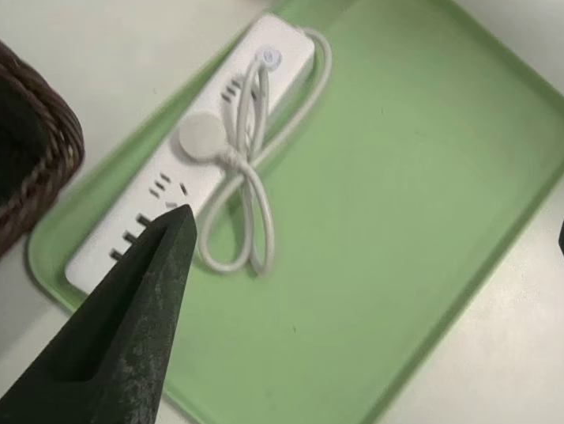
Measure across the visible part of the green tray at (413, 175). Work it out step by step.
True span ~ 38.9 cm
Opposite edges: (177, 406), (473, 21)
Span in pixels = sqrt((473 - 177)**2 + (406 - 21)**2) = 486 px
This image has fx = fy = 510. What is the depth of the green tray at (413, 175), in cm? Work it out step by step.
Depth = focal length * true span / span in pixels = 510 * 38.9 / 486 = 40.8 cm
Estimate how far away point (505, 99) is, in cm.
43.1
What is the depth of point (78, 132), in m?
0.279
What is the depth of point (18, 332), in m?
0.343
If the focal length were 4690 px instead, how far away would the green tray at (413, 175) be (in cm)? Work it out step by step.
Depth = focal length * true span / span in pixels = 4690 * 38.9 / 486 = 375.4 cm
